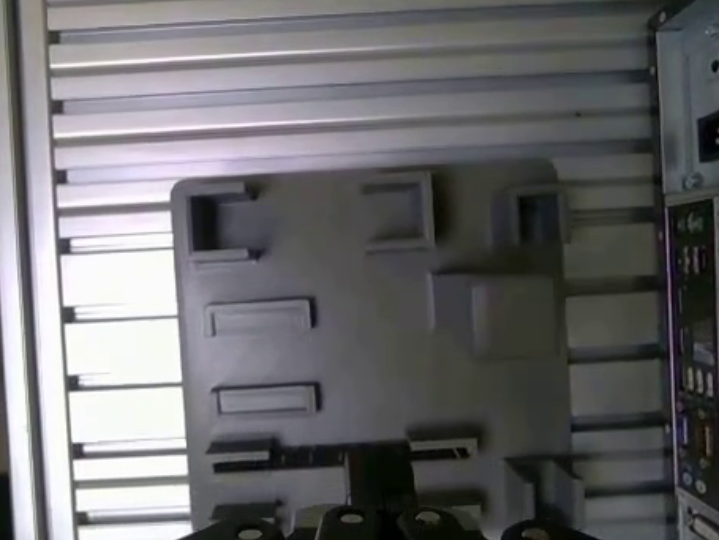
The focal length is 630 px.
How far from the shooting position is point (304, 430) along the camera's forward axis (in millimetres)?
346

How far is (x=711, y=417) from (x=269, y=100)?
287 mm

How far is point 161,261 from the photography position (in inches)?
13.81

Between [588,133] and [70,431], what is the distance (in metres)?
0.344

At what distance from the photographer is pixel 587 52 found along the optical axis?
1.194ft

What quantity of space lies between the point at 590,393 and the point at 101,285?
0.943 ft

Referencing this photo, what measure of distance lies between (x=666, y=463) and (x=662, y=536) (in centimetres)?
4.2

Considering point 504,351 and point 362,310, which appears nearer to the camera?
point 504,351

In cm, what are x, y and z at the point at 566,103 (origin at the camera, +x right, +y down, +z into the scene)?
(11.7, -9.5, 36.3)

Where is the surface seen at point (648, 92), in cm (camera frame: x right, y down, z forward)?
(16.4, -10.1, 36.5)

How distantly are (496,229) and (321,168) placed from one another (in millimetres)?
103

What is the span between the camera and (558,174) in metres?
0.363

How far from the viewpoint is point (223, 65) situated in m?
0.354

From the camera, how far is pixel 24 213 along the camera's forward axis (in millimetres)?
351

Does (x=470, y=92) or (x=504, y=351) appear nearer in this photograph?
(x=504, y=351)

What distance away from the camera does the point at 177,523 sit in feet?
1.150

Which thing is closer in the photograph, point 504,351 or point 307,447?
point 504,351

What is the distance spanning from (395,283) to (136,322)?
0.490ft

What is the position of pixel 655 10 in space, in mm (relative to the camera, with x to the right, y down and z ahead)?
(168, -148, 365)

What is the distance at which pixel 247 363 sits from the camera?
344mm

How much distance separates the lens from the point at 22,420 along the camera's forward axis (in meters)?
0.345
